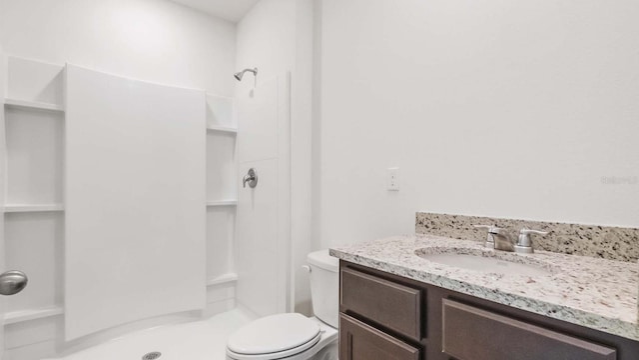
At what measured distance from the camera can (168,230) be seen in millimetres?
2166

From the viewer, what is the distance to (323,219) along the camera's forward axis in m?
1.92

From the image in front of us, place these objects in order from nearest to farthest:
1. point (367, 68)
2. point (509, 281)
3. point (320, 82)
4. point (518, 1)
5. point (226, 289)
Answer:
1. point (509, 281)
2. point (518, 1)
3. point (367, 68)
4. point (320, 82)
5. point (226, 289)

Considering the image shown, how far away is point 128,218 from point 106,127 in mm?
597

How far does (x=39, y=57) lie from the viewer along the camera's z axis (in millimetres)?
1843

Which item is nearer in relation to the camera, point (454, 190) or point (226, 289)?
point (454, 190)

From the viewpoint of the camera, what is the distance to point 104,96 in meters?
1.94

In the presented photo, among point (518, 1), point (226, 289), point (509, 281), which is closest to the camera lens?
point (509, 281)

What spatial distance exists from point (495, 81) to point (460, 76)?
144mm

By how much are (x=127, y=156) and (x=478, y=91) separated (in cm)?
207

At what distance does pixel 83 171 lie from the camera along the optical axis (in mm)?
1866

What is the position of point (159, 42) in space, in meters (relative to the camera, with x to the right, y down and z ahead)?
(-1.17, -1.01, 2.25)

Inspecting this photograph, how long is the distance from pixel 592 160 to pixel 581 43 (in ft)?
1.20

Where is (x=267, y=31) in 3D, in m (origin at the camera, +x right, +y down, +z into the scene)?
(-0.37, -1.06, 2.19)

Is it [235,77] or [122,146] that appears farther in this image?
[235,77]

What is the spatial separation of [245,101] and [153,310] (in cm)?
163

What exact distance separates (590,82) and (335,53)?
1.25 meters

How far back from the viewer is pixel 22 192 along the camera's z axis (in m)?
1.78

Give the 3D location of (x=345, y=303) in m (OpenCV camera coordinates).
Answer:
(0.09, 0.41, 1.03)

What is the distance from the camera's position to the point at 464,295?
707 mm

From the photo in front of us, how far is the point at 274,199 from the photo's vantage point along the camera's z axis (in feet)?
6.61

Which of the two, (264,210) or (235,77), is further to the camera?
(235,77)

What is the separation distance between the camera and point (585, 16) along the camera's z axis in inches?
37.3
